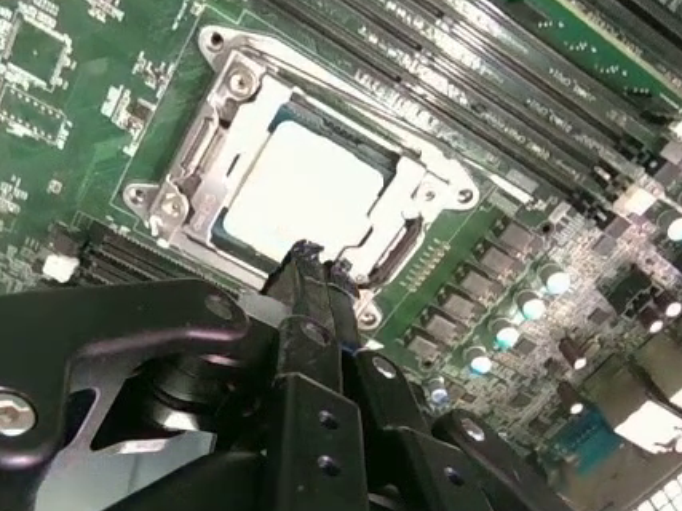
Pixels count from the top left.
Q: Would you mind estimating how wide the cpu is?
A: About 43 mm.
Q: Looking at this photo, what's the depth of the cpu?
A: I'd estimate 200 mm.
